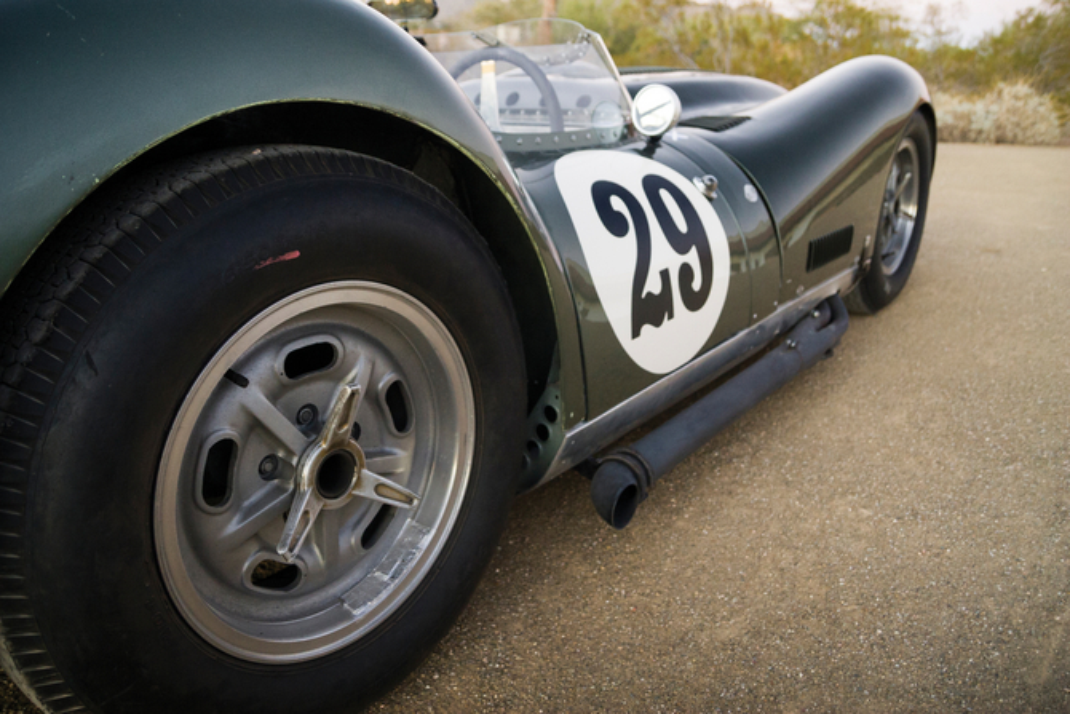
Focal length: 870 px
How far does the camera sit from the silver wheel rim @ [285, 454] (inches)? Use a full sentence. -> The silver wheel rim @ [285, 454] appears at a camera distance of 39 in.
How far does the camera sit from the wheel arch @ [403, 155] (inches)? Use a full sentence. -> The wheel arch @ [403, 155] appears at a camera distance of 43 in.
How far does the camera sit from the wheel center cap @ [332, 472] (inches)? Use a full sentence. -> The wheel center cap @ [332, 472] appears at a camera distance of 40 in.
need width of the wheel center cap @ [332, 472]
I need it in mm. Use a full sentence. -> The true width of the wheel center cap @ [332, 472] is 71 mm.
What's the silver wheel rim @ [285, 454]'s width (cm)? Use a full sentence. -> The physical width of the silver wheel rim @ [285, 454] comes out to 46 cm.
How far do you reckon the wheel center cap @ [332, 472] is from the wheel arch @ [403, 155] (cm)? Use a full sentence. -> The distance of the wheel center cap @ [332, 472] from the wheel arch @ [403, 155] is about 40 cm.
